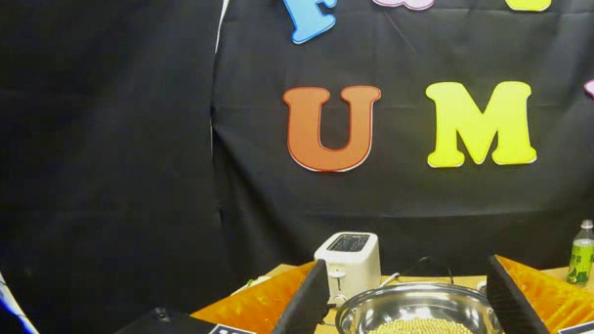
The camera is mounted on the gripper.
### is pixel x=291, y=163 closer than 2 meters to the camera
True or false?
True

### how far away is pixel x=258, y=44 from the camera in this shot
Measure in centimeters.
Maybe 107.5 centimeters.

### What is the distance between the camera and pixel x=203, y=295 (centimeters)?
Approximately 102.0 centimeters.

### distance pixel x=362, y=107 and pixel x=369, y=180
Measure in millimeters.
Approximately 256 millimeters.

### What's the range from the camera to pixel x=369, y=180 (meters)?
About 0.939 meters from the camera.

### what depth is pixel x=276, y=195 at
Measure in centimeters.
Looks like 106.6 centimeters.

